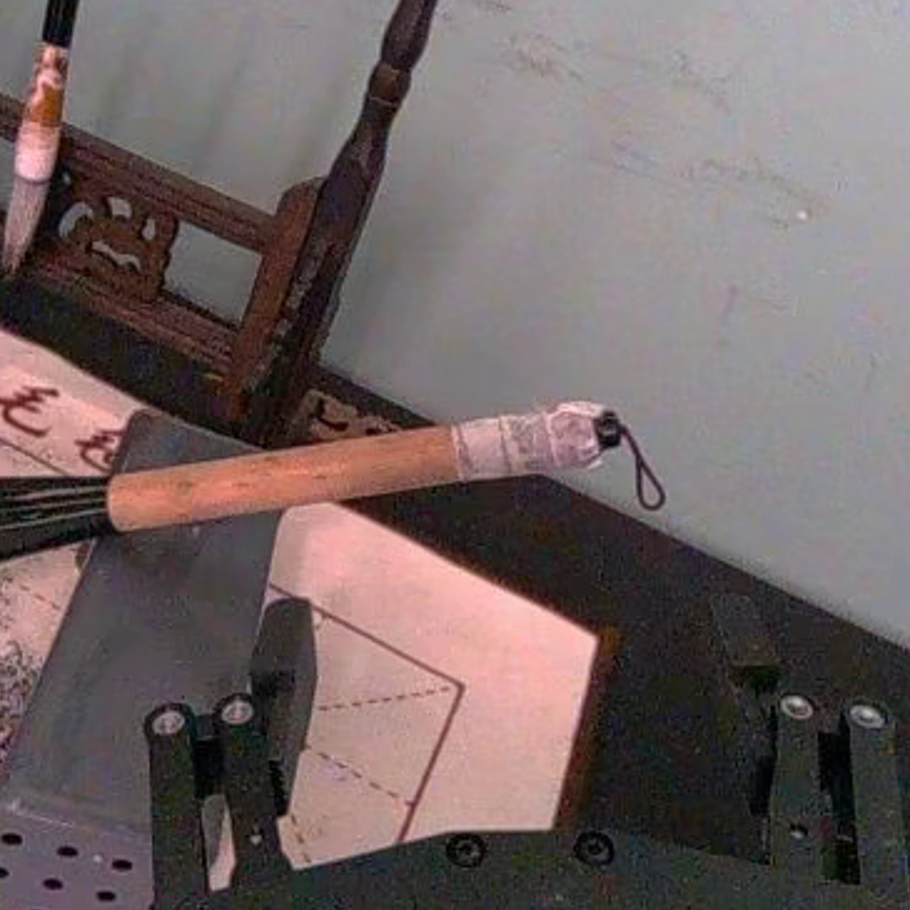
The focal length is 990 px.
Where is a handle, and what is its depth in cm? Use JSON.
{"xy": [552, 440], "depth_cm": 21.3}
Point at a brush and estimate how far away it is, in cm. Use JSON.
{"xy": [41, 110], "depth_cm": 30.5}
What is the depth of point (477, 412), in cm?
45.5
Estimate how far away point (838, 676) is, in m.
0.39
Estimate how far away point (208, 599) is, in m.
0.23
